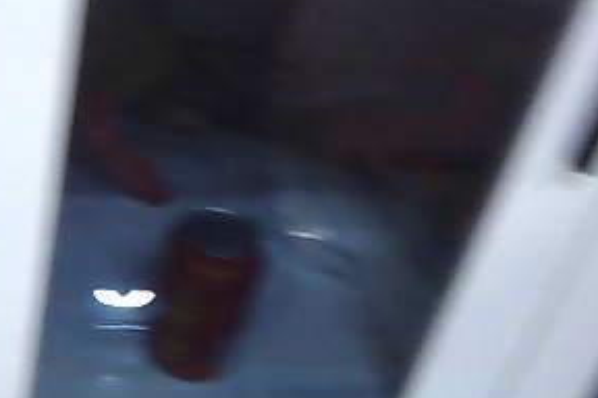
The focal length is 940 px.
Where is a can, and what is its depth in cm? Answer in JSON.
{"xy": [206, 295], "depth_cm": 60.4}
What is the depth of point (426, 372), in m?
0.62
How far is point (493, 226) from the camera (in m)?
0.55
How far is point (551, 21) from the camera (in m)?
0.48
